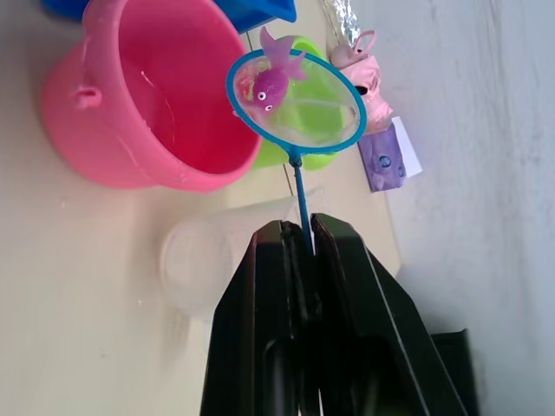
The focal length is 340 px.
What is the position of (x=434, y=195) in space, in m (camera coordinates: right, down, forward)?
(0.356, -0.021, 0.772)

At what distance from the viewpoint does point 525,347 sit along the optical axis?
0.793 metres

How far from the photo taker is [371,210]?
0.717 m

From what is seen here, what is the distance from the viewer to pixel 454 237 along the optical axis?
30.85 inches

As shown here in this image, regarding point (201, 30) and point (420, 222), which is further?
point (420, 222)

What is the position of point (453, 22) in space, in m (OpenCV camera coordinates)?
(0.338, -0.354, 0.654)

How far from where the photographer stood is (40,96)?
204mm

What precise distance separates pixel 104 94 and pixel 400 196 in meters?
0.751

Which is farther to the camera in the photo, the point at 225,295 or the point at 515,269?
the point at 515,269

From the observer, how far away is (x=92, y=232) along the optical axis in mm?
221

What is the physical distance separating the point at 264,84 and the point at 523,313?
873mm

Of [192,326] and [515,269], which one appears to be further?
[515,269]

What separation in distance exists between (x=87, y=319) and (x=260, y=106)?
0.169 m

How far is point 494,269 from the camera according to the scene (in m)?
0.768

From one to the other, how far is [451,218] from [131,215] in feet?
2.387

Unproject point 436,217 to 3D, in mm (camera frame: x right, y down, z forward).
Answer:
(366, 28, 786)

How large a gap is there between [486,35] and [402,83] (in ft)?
0.544

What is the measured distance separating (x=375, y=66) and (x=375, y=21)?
6.35 inches

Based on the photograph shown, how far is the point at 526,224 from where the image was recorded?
709mm

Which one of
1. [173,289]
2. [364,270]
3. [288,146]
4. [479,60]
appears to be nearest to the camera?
[364,270]

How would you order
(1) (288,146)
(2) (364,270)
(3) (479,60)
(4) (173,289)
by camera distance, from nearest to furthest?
(2) (364,270), (1) (288,146), (4) (173,289), (3) (479,60)

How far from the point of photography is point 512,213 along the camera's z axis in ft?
2.346

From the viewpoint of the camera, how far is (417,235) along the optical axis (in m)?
0.819
